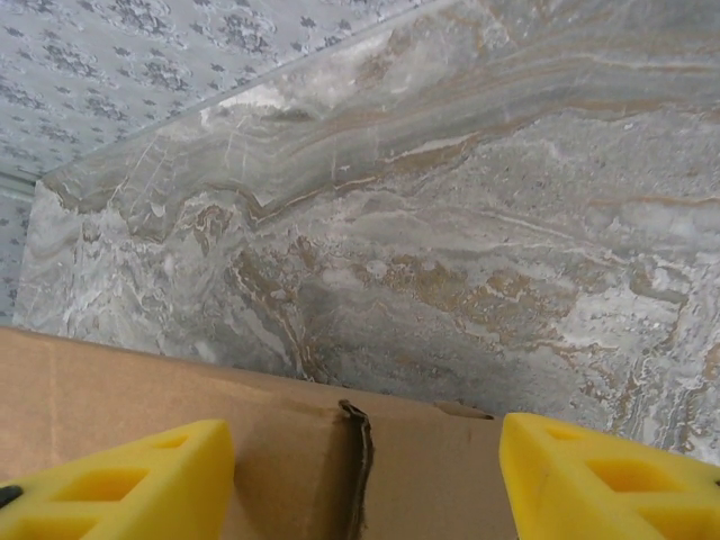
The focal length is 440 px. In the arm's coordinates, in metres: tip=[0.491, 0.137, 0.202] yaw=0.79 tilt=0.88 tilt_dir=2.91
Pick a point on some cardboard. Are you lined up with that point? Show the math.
Cardboard: pixel (335, 464)
Where the gripper would land if it went straight down: (366, 436)
Gap right in the image ≈ -0.001 m
Gap up in the image ≈ -0.004 m
Image right, in the arm's axes = (cos(yaw), sin(yaw)) = (cos(0.79), sin(0.79)) = (0.704, 0.710)
Image up, in the arm's axes = (-sin(yaw), cos(yaw)) = (-0.710, 0.704)
Move = gap right · image right + gap up · image up = -0.001 · (0.704, 0.710) + (-0.004) · (-0.710, 0.704) = (0.002, -0.004) m
Target = tip + move = (0.491, 0.137) + (0.002, -0.004) = (0.493, 0.133) m
Distance to move = √(0.002² + (-0.004)²) = 0.004 m
Lined up (within 0.02 m)? 0.004 < 0.02, so yes
